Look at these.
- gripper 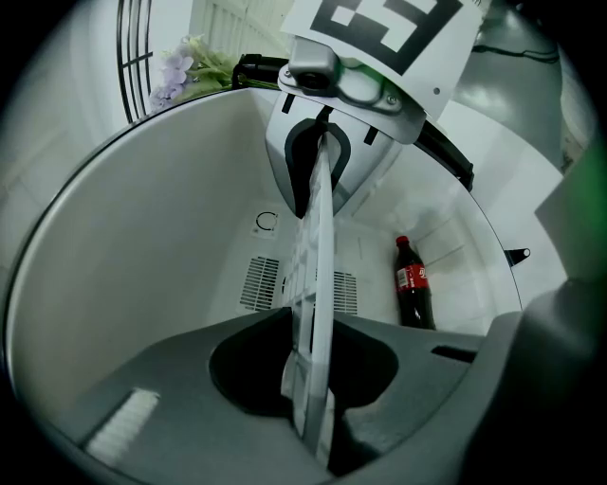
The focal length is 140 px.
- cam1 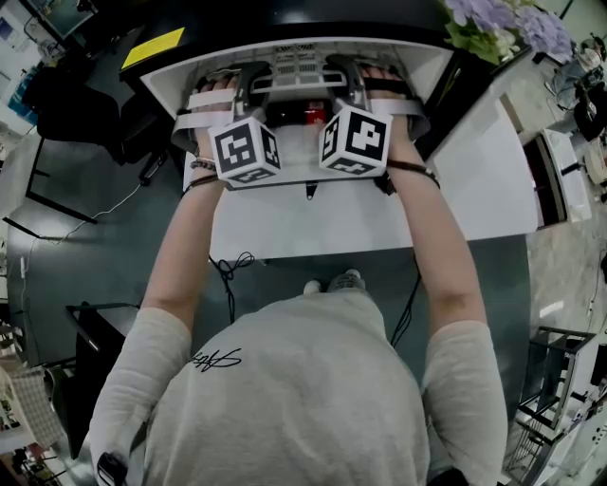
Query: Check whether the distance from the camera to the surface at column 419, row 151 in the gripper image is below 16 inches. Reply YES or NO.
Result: YES
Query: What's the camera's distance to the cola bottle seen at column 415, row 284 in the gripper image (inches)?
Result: 8.7 inches
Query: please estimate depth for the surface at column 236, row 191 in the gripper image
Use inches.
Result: 7.9 inches
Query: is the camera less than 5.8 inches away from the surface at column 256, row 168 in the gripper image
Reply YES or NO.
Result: NO
